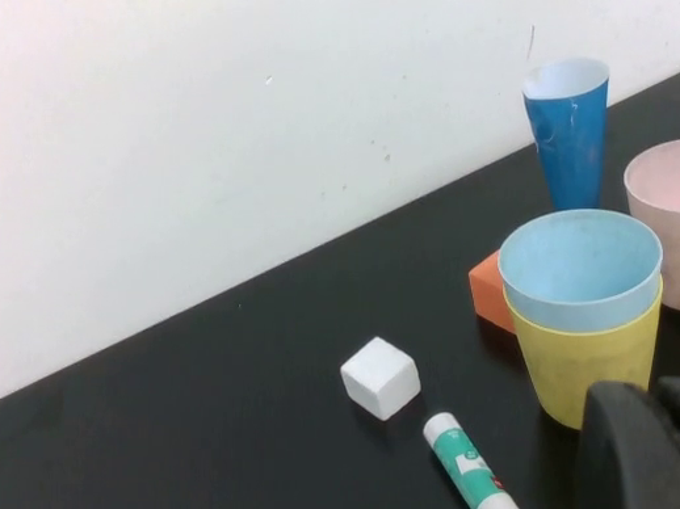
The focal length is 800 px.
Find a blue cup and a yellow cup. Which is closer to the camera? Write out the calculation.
Blue cup: at (566, 91), depth: about 54.8 cm
Yellow cup: at (566, 362), depth: about 42.1 cm
Compare the depths: 42.1 < 54.8
Closer: yellow cup
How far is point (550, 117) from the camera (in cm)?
52.7
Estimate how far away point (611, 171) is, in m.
0.686
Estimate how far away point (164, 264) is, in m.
0.645
